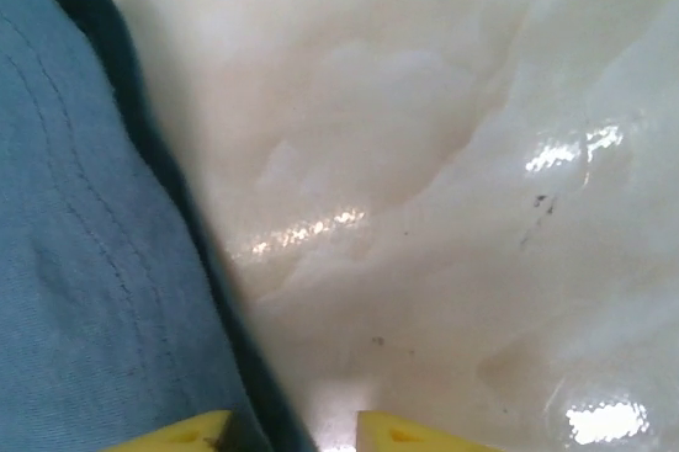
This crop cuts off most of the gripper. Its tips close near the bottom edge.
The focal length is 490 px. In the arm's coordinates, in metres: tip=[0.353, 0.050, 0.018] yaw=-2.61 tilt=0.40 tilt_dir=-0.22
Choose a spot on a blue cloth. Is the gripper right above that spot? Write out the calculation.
Blue cloth: at (73, 326)
Where the gripper would land: (310, 409)
Offset right in the picture: about -0.049 m
Offset up in the picture: about 0.017 m
Picture right, in the arm's axes = (cos(yaw), sin(yaw)) = (cos(-2.61), sin(-2.61)) = (-0.862, -0.507)
Picture up, in the arm's axes = (-sin(yaw), cos(yaw)) = (0.507, -0.862)
Move = offset right * picture right + offset up * picture up = -0.049 * (-0.862, -0.507) + 0.017 * (0.507, -0.862) = (0.051, 0.010) m
Target = tip + move = (0.353, 0.050) + (0.051, 0.010) = (0.404, 0.060) m
Length of the move = sqrt(0.051^2 + 0.010^2) = 0.052 m
Lined up (within 0.02 m)? 0.052 >= 0.02, so no
